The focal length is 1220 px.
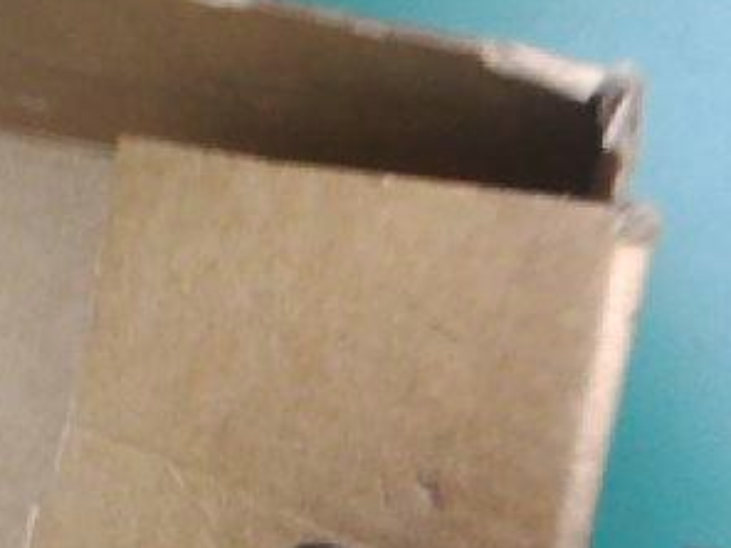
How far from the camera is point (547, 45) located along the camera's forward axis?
0.242 meters

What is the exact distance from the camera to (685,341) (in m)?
0.234

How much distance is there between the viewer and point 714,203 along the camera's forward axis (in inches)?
9.18

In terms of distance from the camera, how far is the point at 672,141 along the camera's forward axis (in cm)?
23.5

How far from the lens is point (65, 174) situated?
25.3 cm

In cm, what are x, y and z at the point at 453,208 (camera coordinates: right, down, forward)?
(1.1, -0.8, 15.4)

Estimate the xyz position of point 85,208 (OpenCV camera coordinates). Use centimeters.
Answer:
(-5.5, -1.3, 25.2)

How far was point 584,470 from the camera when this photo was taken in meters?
0.134

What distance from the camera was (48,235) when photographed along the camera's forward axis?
0.832ft

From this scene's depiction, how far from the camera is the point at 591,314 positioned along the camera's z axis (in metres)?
0.135

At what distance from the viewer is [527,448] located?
0.140 meters

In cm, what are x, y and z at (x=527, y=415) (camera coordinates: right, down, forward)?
(1.9, 1.7, 14.0)
